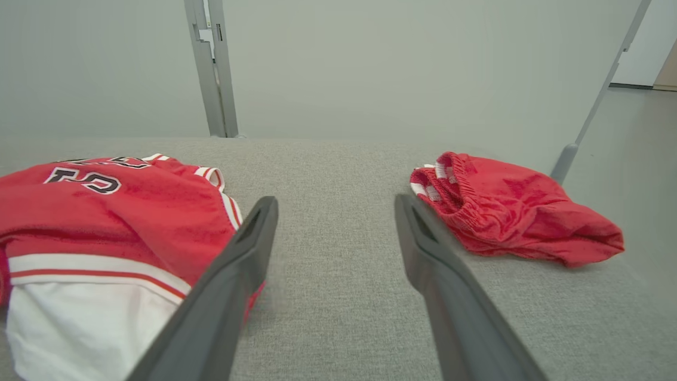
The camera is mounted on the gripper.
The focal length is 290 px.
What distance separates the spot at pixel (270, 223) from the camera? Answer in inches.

Roughly 3.8 in.

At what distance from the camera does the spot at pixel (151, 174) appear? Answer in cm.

Roughly 22.3 cm.

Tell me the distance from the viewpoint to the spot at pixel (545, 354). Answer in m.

Roughly 0.206 m.

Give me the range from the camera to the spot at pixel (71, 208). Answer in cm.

Roughly 18.9 cm.

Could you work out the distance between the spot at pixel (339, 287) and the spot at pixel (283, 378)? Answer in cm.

Roughly 7.4 cm.

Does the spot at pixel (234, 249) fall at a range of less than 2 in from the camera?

Nope.

